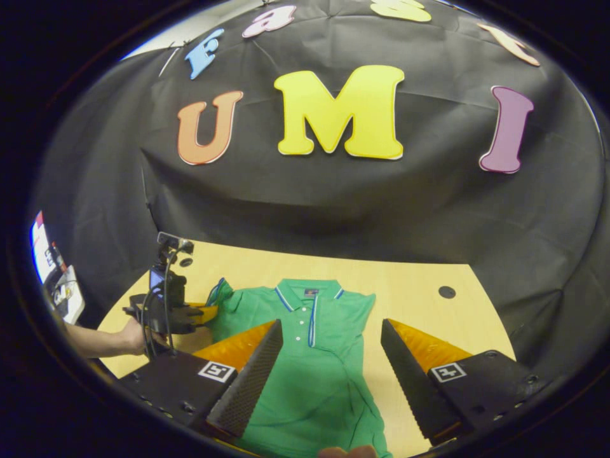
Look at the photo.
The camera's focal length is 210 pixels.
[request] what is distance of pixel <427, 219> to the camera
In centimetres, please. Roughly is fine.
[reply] Maybe 51cm.
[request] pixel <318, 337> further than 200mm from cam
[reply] yep
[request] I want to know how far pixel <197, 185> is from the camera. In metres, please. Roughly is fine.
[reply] 0.69m or so.
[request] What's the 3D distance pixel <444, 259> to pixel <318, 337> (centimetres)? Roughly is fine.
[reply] 49cm
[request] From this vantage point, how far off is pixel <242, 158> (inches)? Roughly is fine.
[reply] Approximately 24in.
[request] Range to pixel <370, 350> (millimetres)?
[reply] About 323mm from the camera.
